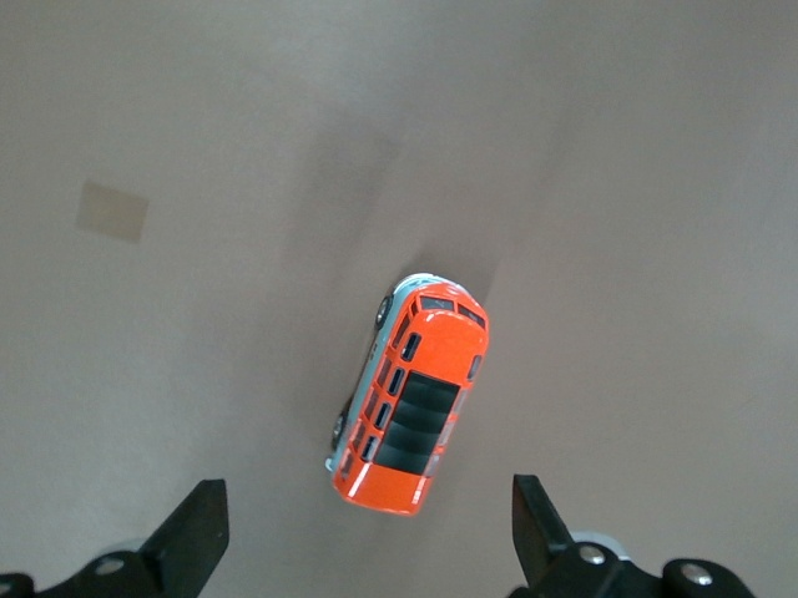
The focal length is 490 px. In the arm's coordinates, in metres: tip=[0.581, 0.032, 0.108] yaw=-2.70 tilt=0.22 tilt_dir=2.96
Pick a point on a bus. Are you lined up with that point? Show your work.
Bus: at (415, 393)
Spot straight below the gripper: (348, 369)
Offset right in the picture ≈ 0.029 m
Offset up in the picture ≈ 0.004 m
Picture right, in the arm's axes = (cos(yaw), sin(yaw)) = (cos(-2.70), sin(-2.70)) = (-0.904, -0.427)
Picture up, in the arm's axes = (-sin(yaw), cos(yaw)) = (0.427, -0.904)
Move = offset right * picture right + offset up * picture up = 0.029 * (-0.904, -0.427) + 0.004 * (0.427, -0.904) = (-0.025, -0.016) m
New position = tip + move = (0.581, 0.032) + (-0.025, -0.016) = (0.556, 0.016) m
Length of the move = sqrt((-0.025)^2 + (-0.016)^2) = 0.030 m
Lined up (within 0.02 m)? 0.030 >= 0.02, so no
